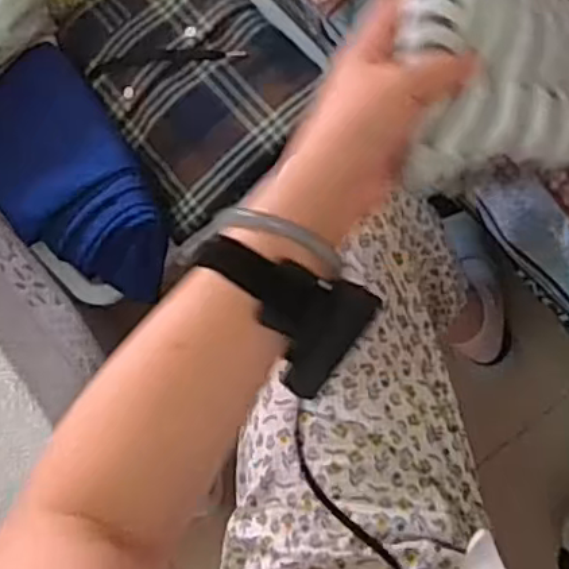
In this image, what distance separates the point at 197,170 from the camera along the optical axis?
780mm

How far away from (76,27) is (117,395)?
569mm

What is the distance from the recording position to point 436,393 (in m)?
0.581

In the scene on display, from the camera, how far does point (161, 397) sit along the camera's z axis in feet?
1.210

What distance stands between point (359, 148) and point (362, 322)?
10.0cm

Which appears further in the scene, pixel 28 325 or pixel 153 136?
pixel 153 136

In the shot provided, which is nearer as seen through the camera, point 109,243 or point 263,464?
point 263,464

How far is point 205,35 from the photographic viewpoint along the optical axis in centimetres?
78.2

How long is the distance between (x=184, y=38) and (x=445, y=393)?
1.440 feet

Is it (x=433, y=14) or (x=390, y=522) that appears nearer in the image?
(x=433, y=14)

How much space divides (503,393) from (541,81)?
0.638 m

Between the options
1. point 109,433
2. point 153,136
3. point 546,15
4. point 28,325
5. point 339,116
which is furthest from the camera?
point 153,136

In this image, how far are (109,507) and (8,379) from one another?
0.307 meters

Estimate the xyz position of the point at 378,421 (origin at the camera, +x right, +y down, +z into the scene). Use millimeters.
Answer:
(64, 94, 543)

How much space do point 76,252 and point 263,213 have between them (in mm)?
426

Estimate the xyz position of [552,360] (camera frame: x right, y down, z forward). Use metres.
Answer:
(0.345, 0.098, 1.012)

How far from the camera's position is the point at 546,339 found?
3.295 feet

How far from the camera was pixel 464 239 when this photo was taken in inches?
36.06

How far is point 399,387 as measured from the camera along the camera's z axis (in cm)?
55.9

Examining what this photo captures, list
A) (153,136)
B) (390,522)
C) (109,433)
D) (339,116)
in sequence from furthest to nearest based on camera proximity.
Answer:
(153,136) > (390,522) > (339,116) > (109,433)

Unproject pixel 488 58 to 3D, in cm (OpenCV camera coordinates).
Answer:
(11.3, -12.4, 43.0)

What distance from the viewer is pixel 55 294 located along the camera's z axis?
809 millimetres

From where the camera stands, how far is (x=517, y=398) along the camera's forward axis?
1.010 meters
